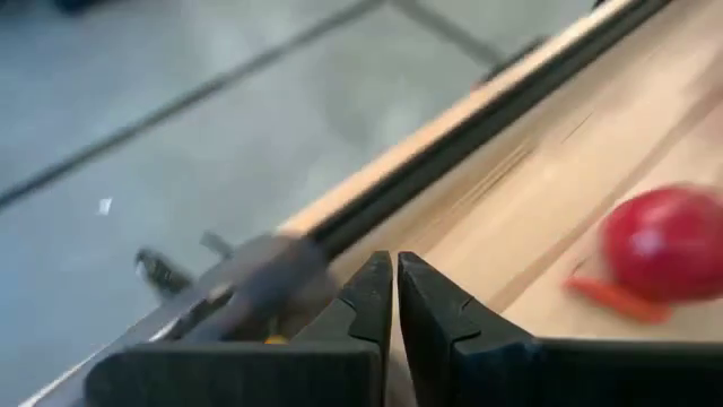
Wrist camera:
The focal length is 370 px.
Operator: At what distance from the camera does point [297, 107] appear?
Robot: 1.51 metres
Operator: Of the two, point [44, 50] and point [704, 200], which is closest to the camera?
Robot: Point [704, 200]
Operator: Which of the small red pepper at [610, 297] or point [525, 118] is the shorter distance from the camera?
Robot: The small red pepper at [610, 297]
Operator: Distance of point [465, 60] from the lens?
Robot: 1.59 metres
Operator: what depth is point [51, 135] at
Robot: 1.53 metres
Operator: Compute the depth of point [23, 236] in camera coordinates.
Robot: 1.29 metres
